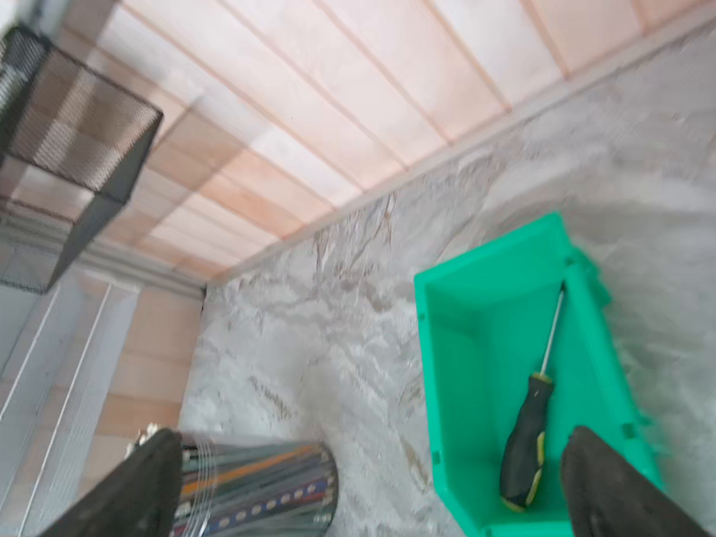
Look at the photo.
1. How far forward of the tool tip is the screwdriver @ (x=521, y=468), along the tool axis?
10.8 cm
2. teleop check: sideways distance from claw to the screwdriver @ (x=521, y=468)?
right 10.5 cm
3. Do you know how far the fingertips are from the green bin @ (x=486, y=295)?
26.4 cm
